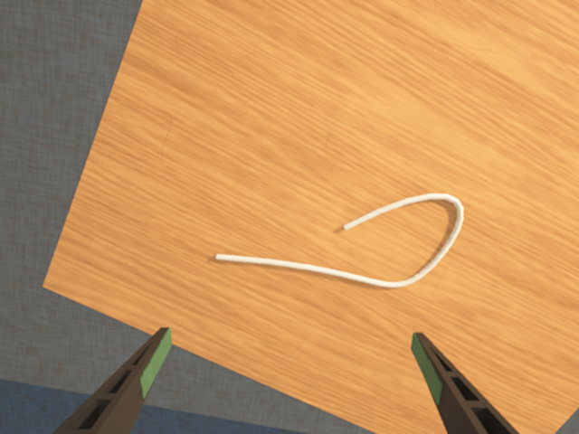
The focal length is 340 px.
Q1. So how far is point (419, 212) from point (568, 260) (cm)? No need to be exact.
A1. 12 centimeters.

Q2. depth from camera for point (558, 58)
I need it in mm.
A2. 224 millimeters.

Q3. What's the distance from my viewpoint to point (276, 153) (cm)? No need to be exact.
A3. 24 centimeters.

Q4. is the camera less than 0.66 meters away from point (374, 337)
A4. Yes.

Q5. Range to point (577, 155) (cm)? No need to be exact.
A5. 24 centimeters.

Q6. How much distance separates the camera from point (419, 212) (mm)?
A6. 253 millimeters.

